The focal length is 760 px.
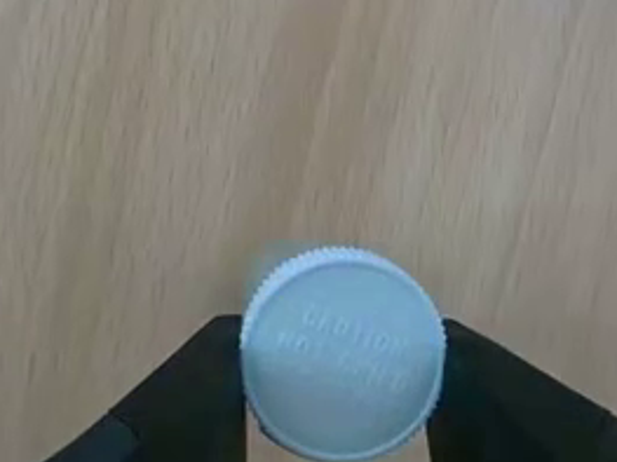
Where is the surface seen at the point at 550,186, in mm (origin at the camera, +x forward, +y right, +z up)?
(162, 50, 9)

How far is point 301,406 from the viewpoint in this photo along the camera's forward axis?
0.312 ft

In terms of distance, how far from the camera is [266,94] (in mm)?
158

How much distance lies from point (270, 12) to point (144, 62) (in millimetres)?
28

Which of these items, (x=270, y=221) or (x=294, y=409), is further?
(x=270, y=221)

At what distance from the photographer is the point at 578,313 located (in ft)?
0.532

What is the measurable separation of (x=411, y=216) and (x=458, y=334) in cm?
6.3

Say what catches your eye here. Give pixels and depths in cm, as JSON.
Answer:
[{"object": "white-capped medicine bottle", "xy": [341, 355], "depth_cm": 9.5}]

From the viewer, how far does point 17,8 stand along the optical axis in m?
0.196

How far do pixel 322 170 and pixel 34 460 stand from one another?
0.278 ft

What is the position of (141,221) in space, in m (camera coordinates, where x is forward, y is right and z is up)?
(0.156, -0.035, 0.002)

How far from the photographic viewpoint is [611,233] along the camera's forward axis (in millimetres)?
163

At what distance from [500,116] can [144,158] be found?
0.075 metres

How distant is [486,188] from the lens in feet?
0.528

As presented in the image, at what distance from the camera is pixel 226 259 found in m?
0.157

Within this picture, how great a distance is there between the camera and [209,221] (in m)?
0.157

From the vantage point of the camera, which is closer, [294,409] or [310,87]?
[294,409]

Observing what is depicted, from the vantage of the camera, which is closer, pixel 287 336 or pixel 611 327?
pixel 287 336
